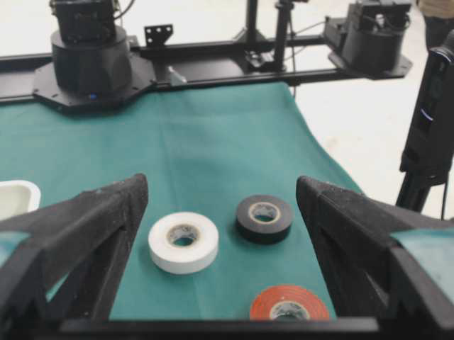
Query: how wide the white tape roll at pixel (183,239) is?
[A] 9 inches
[B] 2 inches
[C] 5 inches
[D] 3 inches
Result: D
Query: is the black tape roll at pixel (264,215) thinner than 2 inches across
[A] Yes
[B] No
Result: B
Query: what is distance of the black tape roll at pixel (264,215) to the camera
[A] 12 inches
[B] 76 inches
[C] 22 inches
[D] 41 inches
Result: C
